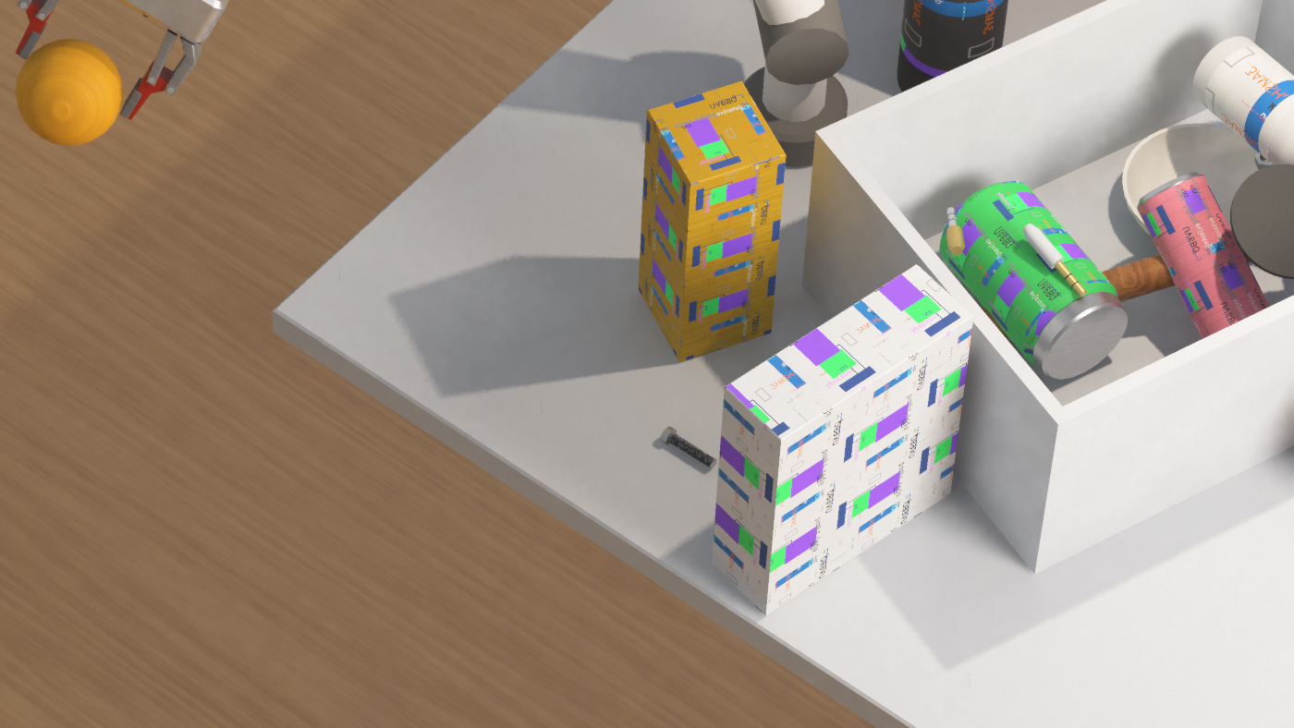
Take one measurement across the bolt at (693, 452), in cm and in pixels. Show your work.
Actual span ≈ 4.4 cm
Edge pixels: (662, 431), (713, 465)
Apparent span = sqrt((713 - 662)^2 + (465 - 431)^2) = 61 px
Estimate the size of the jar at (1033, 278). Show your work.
Actual span ≈ 15.1 cm
Edge pixels: (966, 198), (1101, 360)
Apparent span = sqrt((1101 - 966)^2 + (360 - 198)^2) = 211 px
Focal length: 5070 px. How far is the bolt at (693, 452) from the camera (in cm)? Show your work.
Depth = focal length * actual span / apparent span = 5070 * 4.4 / 61 = 365.7 cm
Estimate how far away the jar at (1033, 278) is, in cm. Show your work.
Depth = focal length * actual span / apparent span = 5070 * 15.1 / 211 = 362.8 cm
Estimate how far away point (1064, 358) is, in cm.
359.7
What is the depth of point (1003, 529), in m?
3.541
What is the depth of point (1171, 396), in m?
3.450
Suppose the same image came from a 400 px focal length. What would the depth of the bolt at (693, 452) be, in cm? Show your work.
Depth = focal length * actual span / apparent span = 400 * 4.4 / 61 = 28.9 cm
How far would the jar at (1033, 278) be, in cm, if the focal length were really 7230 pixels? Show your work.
Depth = focal length * actual span / apparent span = 7230 * 15.1 / 211 = 517.4 cm
